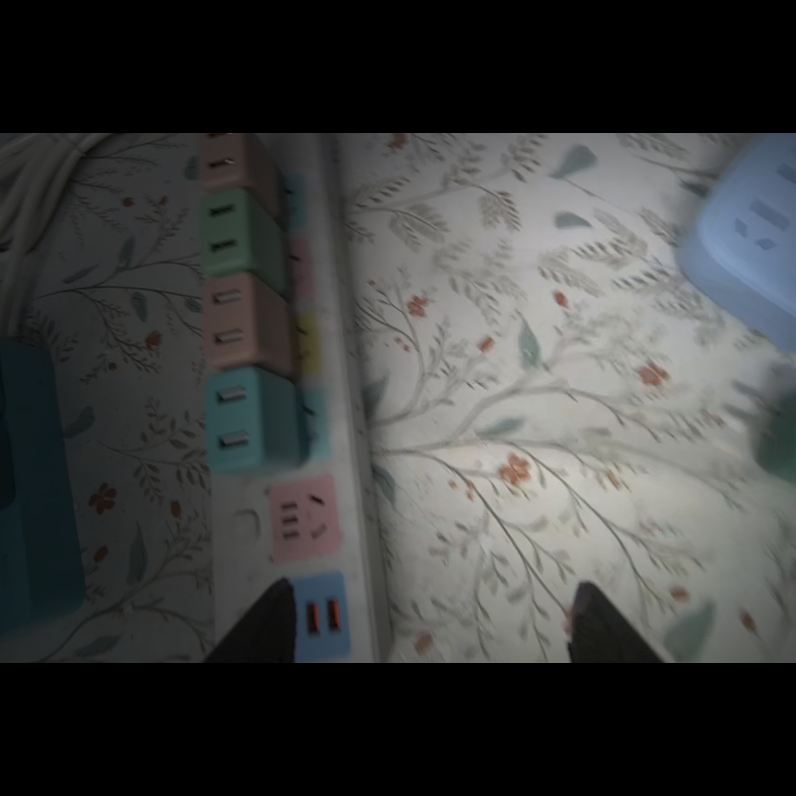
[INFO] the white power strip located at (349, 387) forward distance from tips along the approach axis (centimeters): 13.5
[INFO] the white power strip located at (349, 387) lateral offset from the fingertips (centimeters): 4.3 to the left
